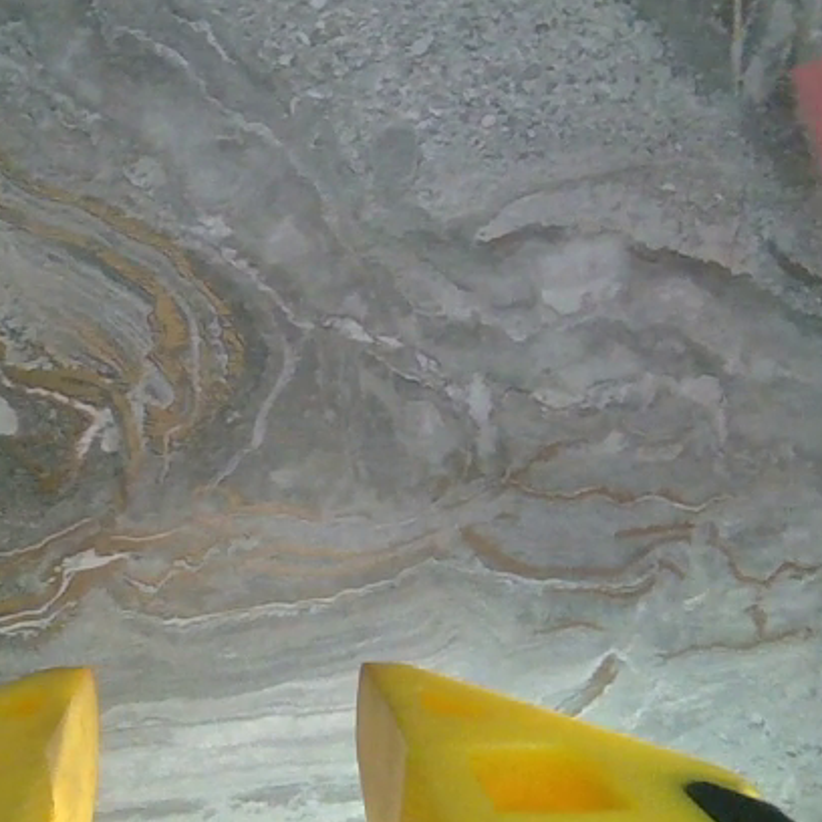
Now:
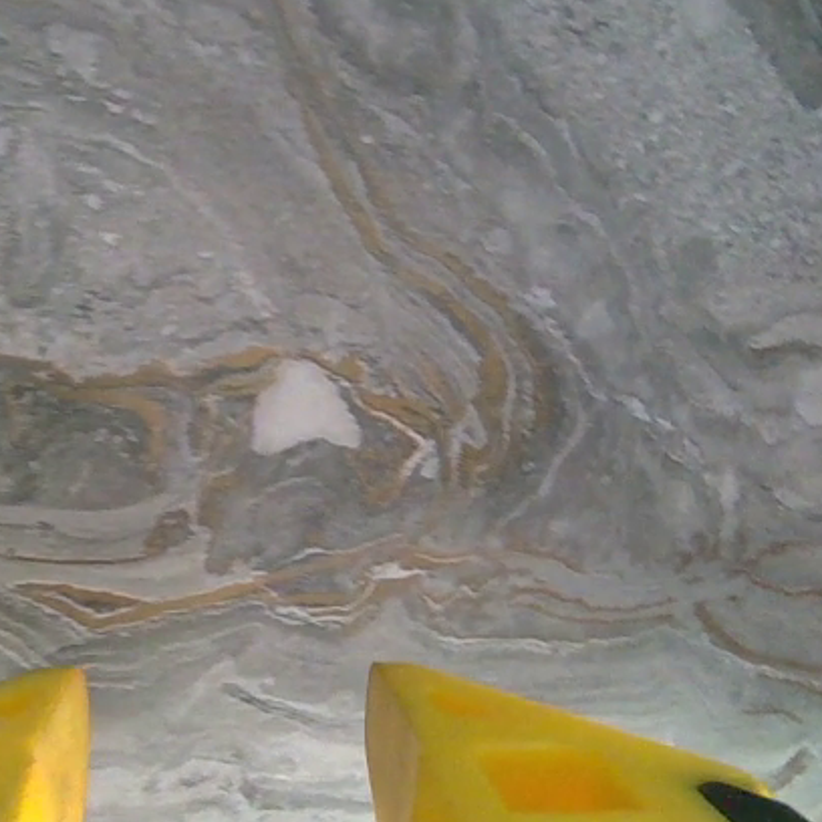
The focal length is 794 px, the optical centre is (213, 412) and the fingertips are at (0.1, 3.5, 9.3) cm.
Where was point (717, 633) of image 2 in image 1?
[492, 556]
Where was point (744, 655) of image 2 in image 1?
[527, 573]
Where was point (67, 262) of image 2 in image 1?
out of view
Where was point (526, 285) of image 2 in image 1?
[192, 215]
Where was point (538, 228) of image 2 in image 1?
[195, 149]
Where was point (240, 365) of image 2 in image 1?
out of view
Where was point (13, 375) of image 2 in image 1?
out of view
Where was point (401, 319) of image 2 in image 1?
[43, 280]
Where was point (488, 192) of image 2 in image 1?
[124, 119]
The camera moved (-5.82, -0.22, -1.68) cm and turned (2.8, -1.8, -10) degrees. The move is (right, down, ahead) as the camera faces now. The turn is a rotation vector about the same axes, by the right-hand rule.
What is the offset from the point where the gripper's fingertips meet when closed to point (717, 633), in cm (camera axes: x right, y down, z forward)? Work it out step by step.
In image 1: (492, 556)
Lens distortion: small
Corrected for the turn = (492, 556) rotated by (-2.8, 1.8, 10) degrees = (490, 648)
Shift in x = 490 − 717 = -227 px
Pixels from centre = 490 − 213 = 277 px
Depth = (focal length × move right − pixels from centre × move ahead) / shift = (794 × (-5.82) − 277 × (-1.68)) / (-227) = (-4621.08 − (-465.36)) / (-227) = -4155.72 / (-227) = 18.3 cm
Right of the camera ≈ 11.8 cm
Down from the camera ≈ 5.2 cm
From the fingertips = (right, down, depth) − fingertips = (11.8, 5.2, 18.3) − (0.1, 3.5, 9.3) = (11.7, 1.7, 9.0) cm
Between the fingers? no
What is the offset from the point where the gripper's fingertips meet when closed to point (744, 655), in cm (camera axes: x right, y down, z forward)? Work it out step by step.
In image 1: (527, 573)
Lens distortion: small
Corrected for the turn = (527, 573) rotated by (-2.8, 1.8, 10) degrees = (523, 672)
Shift in x = 523 − 744 = -221 px
Pixels from centre = 523 − 213 = 310 px
Depth = (focal length × move right − pixels from centre × move ahead) / shift = (794 × (-5.82) − 310 × (-1.68)) / (-221) = (-4621.08 − (-520.8)) / (-221) = -4100.28 / (-221) = 18.6 cm
Right of the camera ≈ 12.6 cm
Down from the camera ≈ 5.8 cm
From the fingertips = (right, down, depth) − fingertips = (12.6, 5.8, 18.6) − (0.1, 3.5, 9.3) = (12.5, 2.3, 9.3) cm
Between the fingers? no
